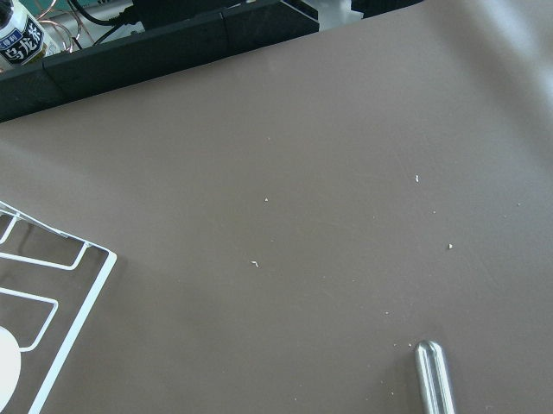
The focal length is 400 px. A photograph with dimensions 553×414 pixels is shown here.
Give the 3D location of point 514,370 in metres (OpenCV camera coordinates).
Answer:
(0.194, 0.132, 0.327)

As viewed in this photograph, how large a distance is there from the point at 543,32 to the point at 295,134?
30.6 centimetres

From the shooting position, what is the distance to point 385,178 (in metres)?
0.389

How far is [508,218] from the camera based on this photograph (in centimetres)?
37.1

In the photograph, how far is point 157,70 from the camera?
434 mm

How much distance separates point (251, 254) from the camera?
1.209 feet

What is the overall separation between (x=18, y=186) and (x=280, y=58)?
0.302 metres

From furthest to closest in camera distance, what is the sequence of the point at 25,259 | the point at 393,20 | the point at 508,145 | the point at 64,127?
the point at 393,20
the point at 64,127
the point at 508,145
the point at 25,259

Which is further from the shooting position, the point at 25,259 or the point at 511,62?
the point at 511,62

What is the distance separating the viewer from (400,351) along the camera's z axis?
1.100ft

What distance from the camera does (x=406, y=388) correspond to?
1.067ft

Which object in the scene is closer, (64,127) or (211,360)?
(211,360)

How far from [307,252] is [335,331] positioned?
0.073 metres

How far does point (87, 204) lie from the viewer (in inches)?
15.40

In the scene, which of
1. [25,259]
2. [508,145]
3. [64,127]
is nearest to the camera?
[25,259]

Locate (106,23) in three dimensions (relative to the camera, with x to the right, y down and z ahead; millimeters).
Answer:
(-229, -250, 538)

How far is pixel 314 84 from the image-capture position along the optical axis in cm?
43.0

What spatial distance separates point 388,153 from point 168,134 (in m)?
0.225

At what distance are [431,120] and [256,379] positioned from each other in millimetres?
301

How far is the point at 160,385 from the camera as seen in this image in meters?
0.333

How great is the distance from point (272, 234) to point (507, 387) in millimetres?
231

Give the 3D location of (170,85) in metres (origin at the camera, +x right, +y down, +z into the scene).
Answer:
(-0.116, -0.134, 0.437)

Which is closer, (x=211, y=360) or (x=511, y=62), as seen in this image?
(x=211, y=360)
